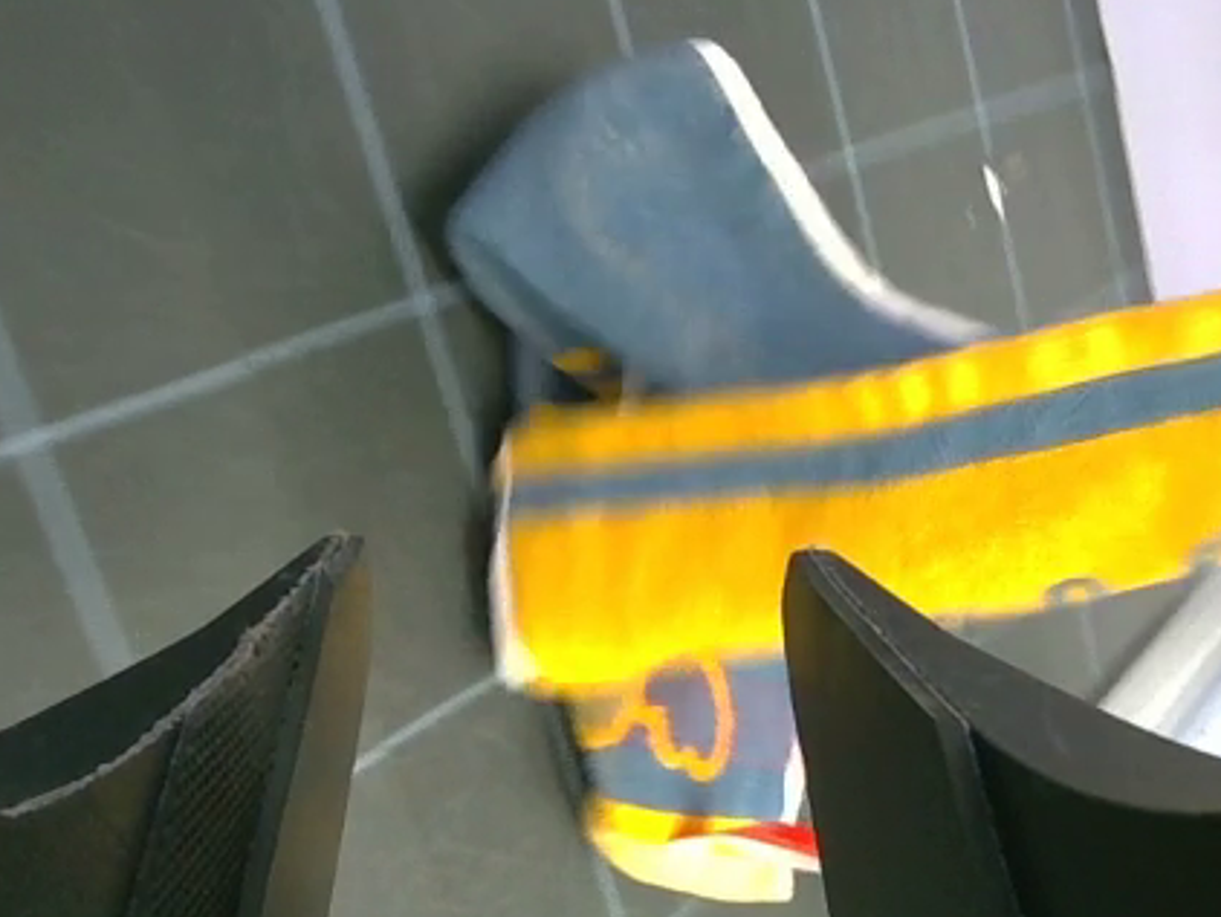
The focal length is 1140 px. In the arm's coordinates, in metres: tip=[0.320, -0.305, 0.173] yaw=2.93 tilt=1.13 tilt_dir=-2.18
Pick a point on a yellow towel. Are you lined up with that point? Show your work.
Yellow towel: at (1115, 449)
Where the gripper would land if lowered straight down: (162, 567)
Offset right in the picture ≈ 0.145 m
Offset up in the picture ≈ 0.025 m
Picture right, in the arm's axes = (cos(yaw), sin(yaw)) = (cos(2.93), sin(2.93)) = (-0.978, 0.210)
Picture up, in the arm's axes = (-sin(yaw), cos(yaw)) = (-0.210, -0.978)
Move = offset right × picture right + offset up × picture up = 0.145 × (-0.978, 0.210) + 0.025 × (-0.210, -0.978) = (-0.147, 0.006) m
Target = tip + move = (0.320, -0.305) + (-0.147, 0.006) = (0.173, -0.299) m
Distance to move = √((-0.147)² + 0.006²) = 0.147 m
Lined up (within 0.02 m)? 0.147 ≥ 0.02, so no
